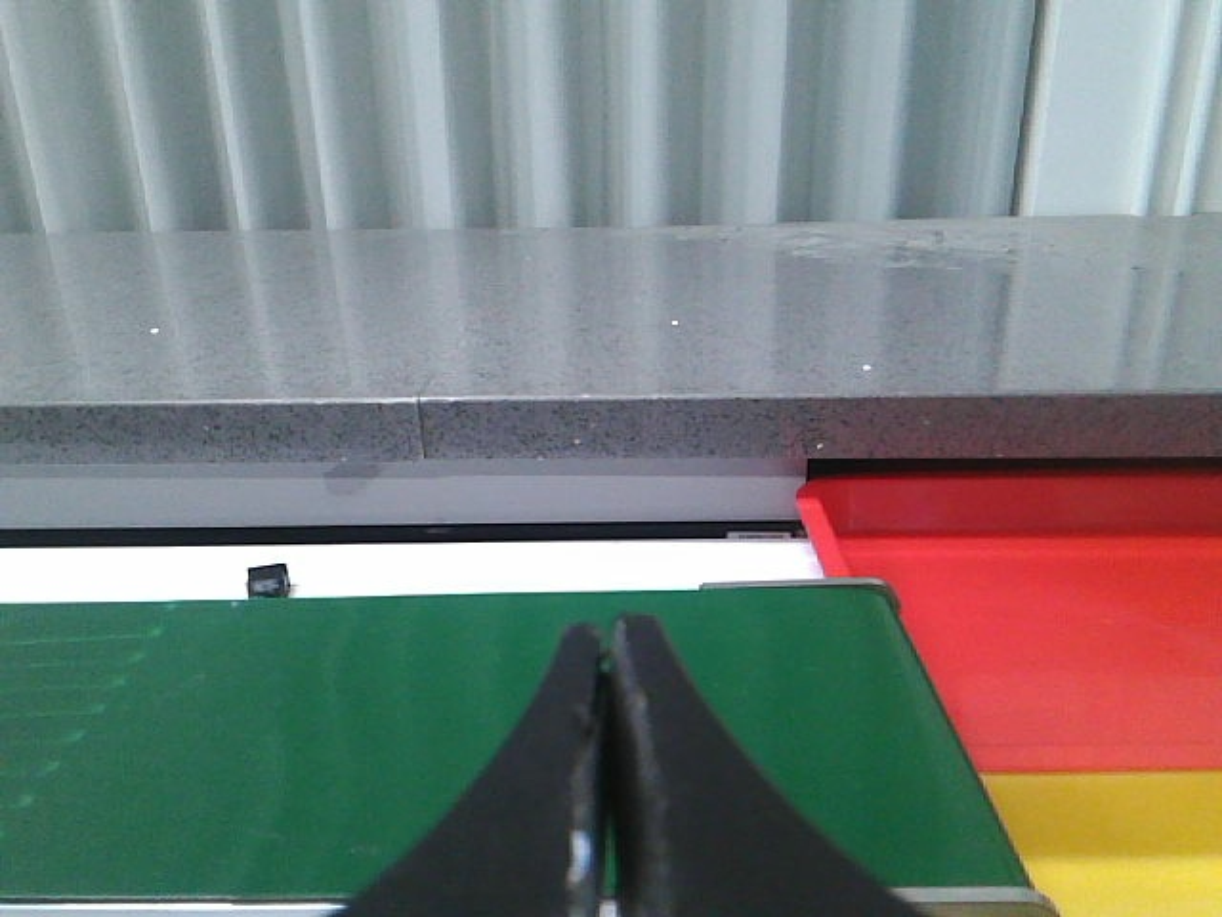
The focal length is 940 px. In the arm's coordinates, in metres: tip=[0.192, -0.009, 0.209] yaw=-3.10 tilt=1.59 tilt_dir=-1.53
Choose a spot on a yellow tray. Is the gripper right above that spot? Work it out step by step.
Yellow tray: at (1117, 845)
Where the gripper would land: below the image
Error right in the image ≈ 0.160 m
Error up in the image ≈ 0.163 m
Image right, in the arm's axes = (cos(yaw), sin(yaw)) = (cos(-3.10), sin(-3.10)) = (-0.999, -0.042)
Image up, in the arm's axes = (-sin(yaw), cos(yaw)) = (0.042, -0.999)
Move = error right · image right + error up · image up = 0.160 · (-0.999, -0.042) + 0.163 · (0.042, -0.999) = (-0.153, -0.170) m
Target = tip + move = (0.192, -0.009) + (-0.153, -0.170) = (0.039, -0.179) m
Distance to move = √((-0.153)² + (-0.170)²) = 0.229 m
Lined up (within 0.02 m)? 0.229 ≥ 0.02, so no
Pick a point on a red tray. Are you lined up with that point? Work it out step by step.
Red tray: at (1062, 593)
Where the gripper would land: below the image
Error right in the image ≈ 0.218 m
Error up in the image ≈ 0.337 m
Image right, in the arm's axes = (cos(yaw), sin(yaw)) = (cos(-3.10), sin(-3.10)) = (-0.999, -0.042)
Image up, in the arm's axes = (-sin(yaw), cos(yaw)) = (0.042, -0.999)
Move = error right · image right + error up · image up = 0.218 · (-0.999, -0.042) + 0.337 · (0.042, -0.999) = (-0.204, -0.346) m
Target = tip + move = (0.192, -0.009) + (-0.204, -0.346) = (-0.012, -0.355) m
Distance to move = √((-0.204)² + (-0.346)²) = 0.402 m
Lined up (within 0.02 m)? 0.402 ≥ 0.02, so no
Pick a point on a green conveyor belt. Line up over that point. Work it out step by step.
Green conveyor belt: at (201, 749)
Where the gripper would land: below the image
Error right in the image ≈ -0.140 m
Error up in the image ≈ 0.149 m
Image right, in the arm's axes = (cos(yaw), sin(yaw)) = (cos(-3.10), sin(-3.10)) = (-0.999, -0.042)
Image up, in the arm's axes = (-sin(yaw), cos(yaw)) = (0.042, -0.999)
Move = error right · image right + error up · image up = -0.140 · (-0.999, -0.042) + 0.149 · (0.042, -0.999) = (0.146, -0.143) m
Target = tip + move = (0.192, -0.009) + (0.146, -0.143) = (0.338, -0.152) m
Distance to move = √(0.146² + (-0.143)²) = 0.204 m
Lined up before the move (within 0.02 m)? 0.204 ≥ 0.02, so no
